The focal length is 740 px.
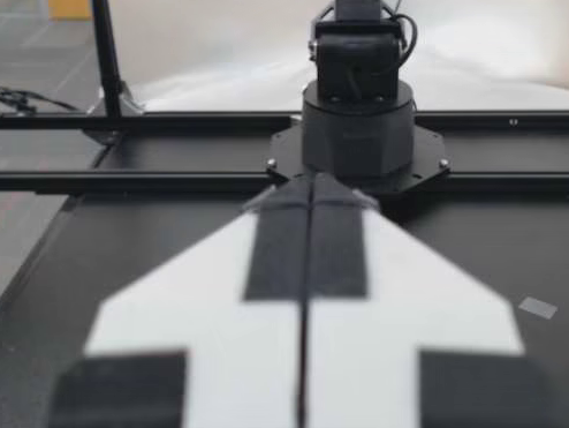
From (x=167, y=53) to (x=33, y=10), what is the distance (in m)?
3.712

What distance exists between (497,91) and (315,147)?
1.257 ft

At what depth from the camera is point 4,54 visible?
361.7 cm

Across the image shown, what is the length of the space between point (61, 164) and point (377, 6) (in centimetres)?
182.1

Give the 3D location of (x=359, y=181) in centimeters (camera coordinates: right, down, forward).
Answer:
(8.1, -3.5, 79.1)

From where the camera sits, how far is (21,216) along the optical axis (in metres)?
2.310

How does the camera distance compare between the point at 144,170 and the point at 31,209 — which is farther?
the point at 31,209

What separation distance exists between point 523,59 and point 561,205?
1.128 ft

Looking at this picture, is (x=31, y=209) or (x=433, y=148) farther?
(x=31, y=209)

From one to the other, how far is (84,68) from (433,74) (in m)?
2.633

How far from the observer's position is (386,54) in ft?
2.438

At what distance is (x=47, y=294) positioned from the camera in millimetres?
679

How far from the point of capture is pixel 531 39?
1.035 m

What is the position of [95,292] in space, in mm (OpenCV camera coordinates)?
(-174, 72, 679)

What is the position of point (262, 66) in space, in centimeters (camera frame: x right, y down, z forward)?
(-3.2, -21.3, 105.9)

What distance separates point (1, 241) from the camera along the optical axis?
2174 millimetres

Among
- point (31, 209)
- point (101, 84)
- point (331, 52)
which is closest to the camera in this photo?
point (331, 52)

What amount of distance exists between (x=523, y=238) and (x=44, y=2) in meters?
4.164

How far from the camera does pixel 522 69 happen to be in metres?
1.058

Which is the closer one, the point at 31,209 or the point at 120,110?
the point at 120,110

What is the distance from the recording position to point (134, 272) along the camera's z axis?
70.5cm

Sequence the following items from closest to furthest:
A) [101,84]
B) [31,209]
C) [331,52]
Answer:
[331,52]
[101,84]
[31,209]

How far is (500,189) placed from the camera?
0.814m
